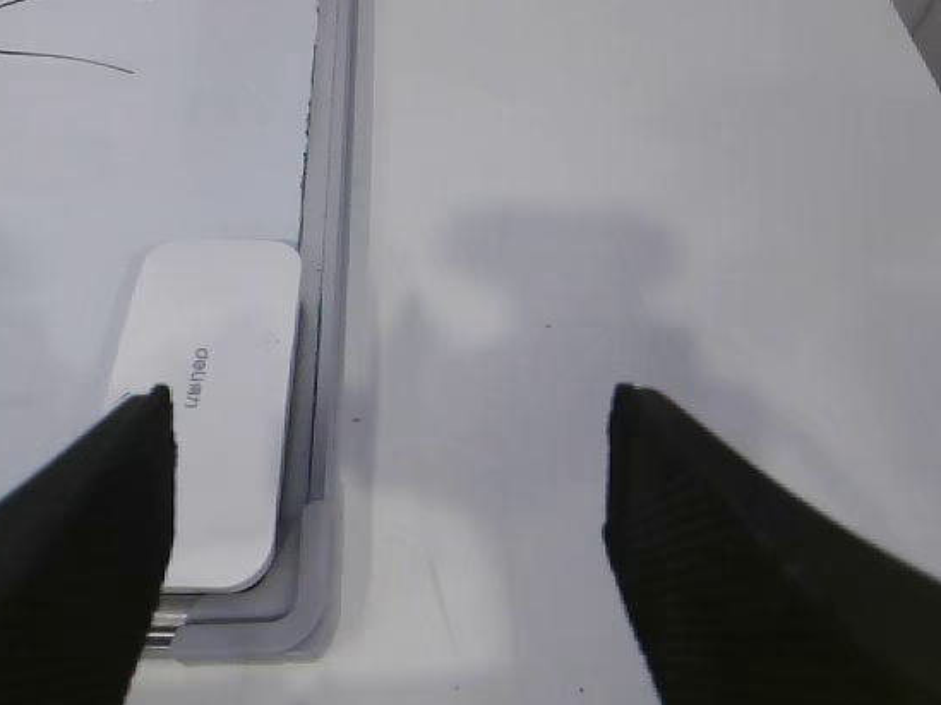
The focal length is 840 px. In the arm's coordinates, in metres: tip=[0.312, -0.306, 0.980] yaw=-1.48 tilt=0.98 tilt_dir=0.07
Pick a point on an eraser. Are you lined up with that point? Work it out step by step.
Eraser: at (213, 403)
Going straight down, the gripper lands at: (365, 642)
Gap right in the image ≈ -0.052 m
Gap up in the image ≈ 0.069 m
Image right, in the arm's axes = (cos(yaw), sin(yaw)) = (cos(-1.48), sin(-1.48)) = (0.091, -0.996)
Image up, in the arm's axes = (-sin(yaw), cos(yaw)) = (0.996, 0.091)
Move = gap right × image right + gap up × image up = -0.052 × (0.091, -0.996) + 0.069 × (0.996, 0.091) = (0.064, 0.058) m
Target = tip + move = (0.312, -0.306) + (0.064, 0.058) = (0.376, -0.248) m
Length of the move = √(0.064² + 0.058²) = 0.086 m
Lined up (within 0.02 m)? 0.086 ≥ 0.02, so no
